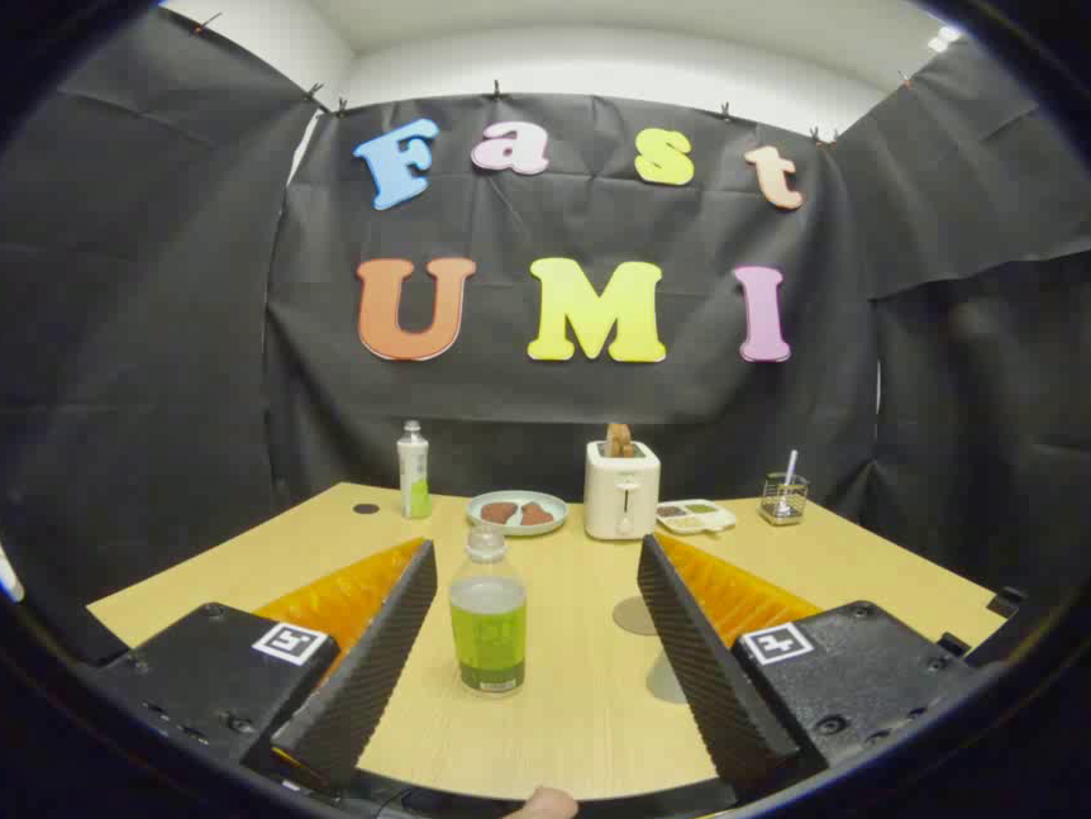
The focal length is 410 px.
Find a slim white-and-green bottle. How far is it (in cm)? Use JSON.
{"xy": [413, 470], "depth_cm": 68.1}
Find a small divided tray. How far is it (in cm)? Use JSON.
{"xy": [695, 515], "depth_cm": 71.1}
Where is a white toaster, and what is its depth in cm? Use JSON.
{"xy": [622, 490], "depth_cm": 63.8}
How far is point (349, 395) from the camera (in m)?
0.890
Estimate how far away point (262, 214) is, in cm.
79.0
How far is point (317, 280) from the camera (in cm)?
89.6
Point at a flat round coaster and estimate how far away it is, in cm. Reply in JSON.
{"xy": [633, 615], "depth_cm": 39.1}
